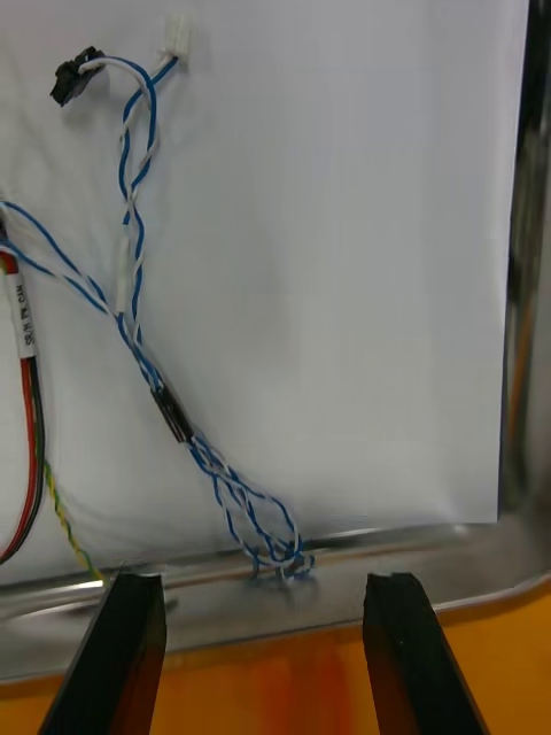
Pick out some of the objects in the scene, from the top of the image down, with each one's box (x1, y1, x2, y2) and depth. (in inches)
1. white paper sheet: [0, 0, 527, 563], 4.7 in
2. blue white twisted cable: [0, 55, 315, 578], 6.5 in
3. silver metal tray: [0, 62, 551, 681], 6.2 in
4. red black cable: [0, 252, 45, 564], 5.4 in

